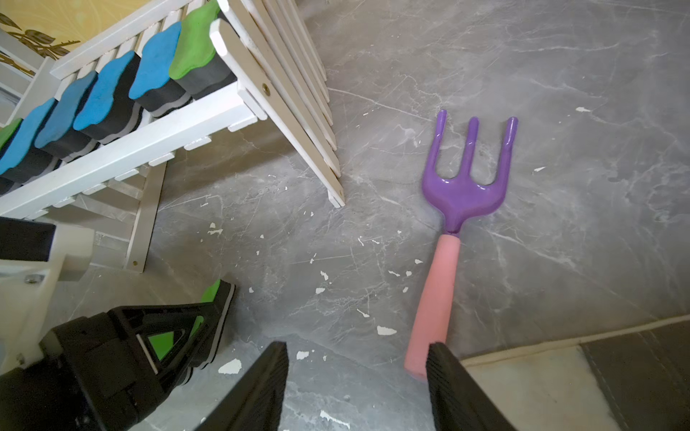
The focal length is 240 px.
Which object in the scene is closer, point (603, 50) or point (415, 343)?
point (415, 343)

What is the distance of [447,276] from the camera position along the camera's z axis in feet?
0.619

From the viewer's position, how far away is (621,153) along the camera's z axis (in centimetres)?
19.8

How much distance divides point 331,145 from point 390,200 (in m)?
0.093

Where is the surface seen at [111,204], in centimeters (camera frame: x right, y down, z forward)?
(-30.4, -1.5, 30.5)

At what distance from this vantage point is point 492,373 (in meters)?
0.169

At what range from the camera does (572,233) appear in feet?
0.621

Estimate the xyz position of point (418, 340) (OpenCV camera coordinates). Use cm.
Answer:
(4.9, 8.5, 17.9)

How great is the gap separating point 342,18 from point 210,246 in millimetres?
376

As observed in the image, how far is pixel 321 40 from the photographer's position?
38.1 cm

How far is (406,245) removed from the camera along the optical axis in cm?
22.5

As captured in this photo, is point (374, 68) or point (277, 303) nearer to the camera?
point (277, 303)

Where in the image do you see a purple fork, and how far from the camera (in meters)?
(465,175), 0.225 meters

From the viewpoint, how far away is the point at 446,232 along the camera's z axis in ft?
0.676

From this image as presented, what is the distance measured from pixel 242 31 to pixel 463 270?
0.720 feet

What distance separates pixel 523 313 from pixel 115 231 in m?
0.446

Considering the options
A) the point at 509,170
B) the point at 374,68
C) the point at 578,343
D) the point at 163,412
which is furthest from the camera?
the point at 374,68

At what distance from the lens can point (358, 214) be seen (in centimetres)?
25.2
